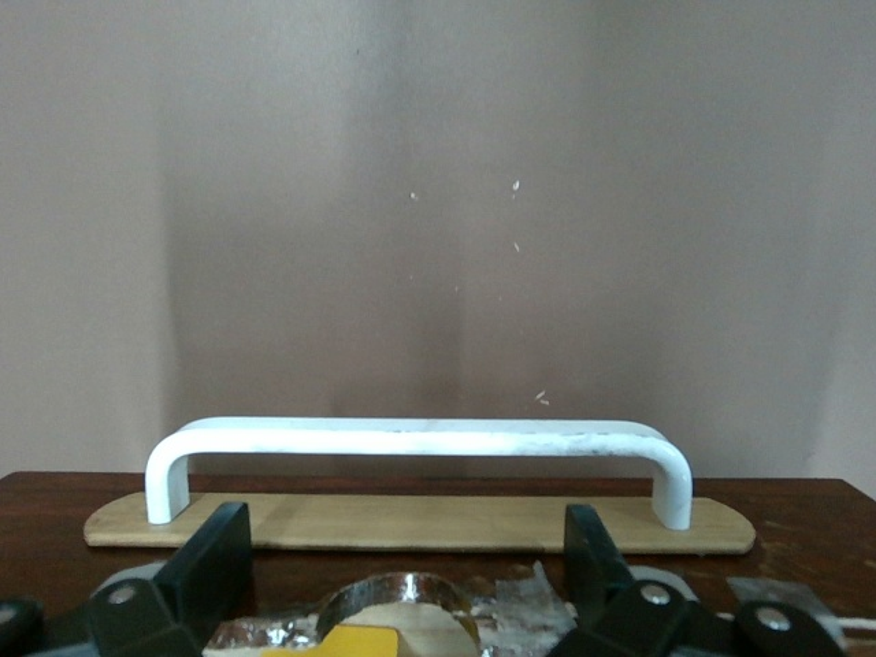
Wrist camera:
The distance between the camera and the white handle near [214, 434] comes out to eighteen centimetres.
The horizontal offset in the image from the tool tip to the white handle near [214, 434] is seven centimetres left.
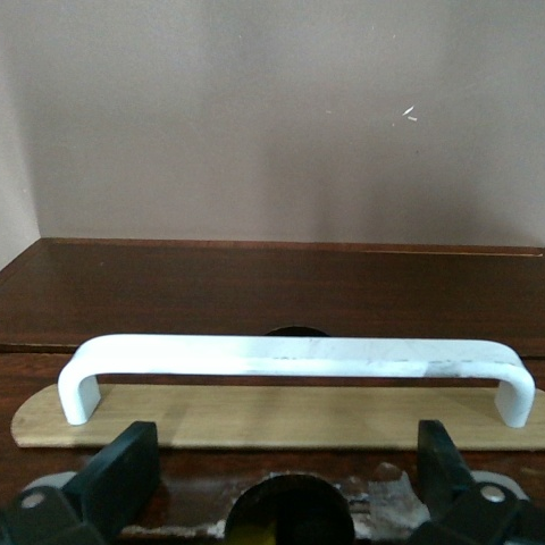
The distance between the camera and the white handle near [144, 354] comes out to fourteen centimetres.
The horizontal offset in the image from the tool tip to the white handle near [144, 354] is five centimetres left.
